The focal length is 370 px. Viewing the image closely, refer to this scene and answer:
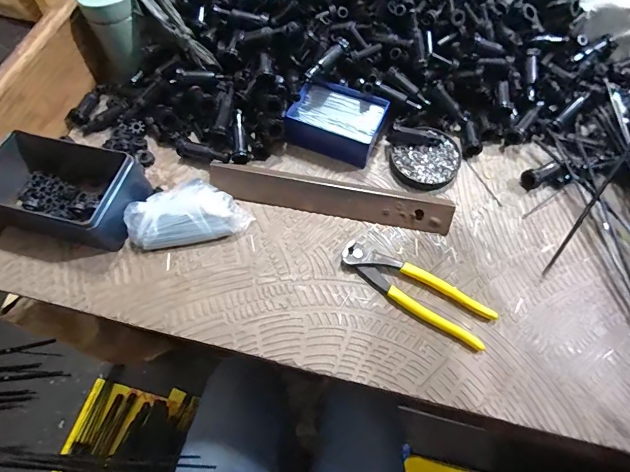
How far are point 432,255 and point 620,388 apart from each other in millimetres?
219

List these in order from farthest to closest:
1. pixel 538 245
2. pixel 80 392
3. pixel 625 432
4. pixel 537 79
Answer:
pixel 80 392 → pixel 537 79 → pixel 538 245 → pixel 625 432

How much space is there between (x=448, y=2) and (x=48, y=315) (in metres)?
0.720

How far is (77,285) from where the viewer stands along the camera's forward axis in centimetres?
40.0

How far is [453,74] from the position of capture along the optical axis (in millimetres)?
481

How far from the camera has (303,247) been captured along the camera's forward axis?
41.9cm

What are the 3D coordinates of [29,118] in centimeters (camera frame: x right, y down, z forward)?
(-34.1, -14.0, 43.9)

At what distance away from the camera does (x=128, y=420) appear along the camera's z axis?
1019 millimetres

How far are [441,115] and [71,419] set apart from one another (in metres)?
1.258

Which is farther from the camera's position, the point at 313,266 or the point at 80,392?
the point at 80,392

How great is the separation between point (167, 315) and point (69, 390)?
98.3 cm

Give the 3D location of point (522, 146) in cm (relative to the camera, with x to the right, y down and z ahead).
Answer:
(27.3, -11.7, 48.4)

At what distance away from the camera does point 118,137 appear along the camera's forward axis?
0.473 m

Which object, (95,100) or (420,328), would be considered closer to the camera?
(420,328)

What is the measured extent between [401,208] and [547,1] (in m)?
0.367

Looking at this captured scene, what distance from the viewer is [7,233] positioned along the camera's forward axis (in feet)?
1.419

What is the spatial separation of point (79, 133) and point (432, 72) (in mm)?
471

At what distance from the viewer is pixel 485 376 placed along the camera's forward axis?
0.361m

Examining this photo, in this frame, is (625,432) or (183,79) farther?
(183,79)

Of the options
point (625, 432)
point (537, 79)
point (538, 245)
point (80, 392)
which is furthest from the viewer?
point (80, 392)

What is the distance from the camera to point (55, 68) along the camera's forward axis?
1.485 ft

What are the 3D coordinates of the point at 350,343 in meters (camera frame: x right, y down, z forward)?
(0.036, 0.110, 0.374)

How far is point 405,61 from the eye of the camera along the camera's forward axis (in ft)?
1.525
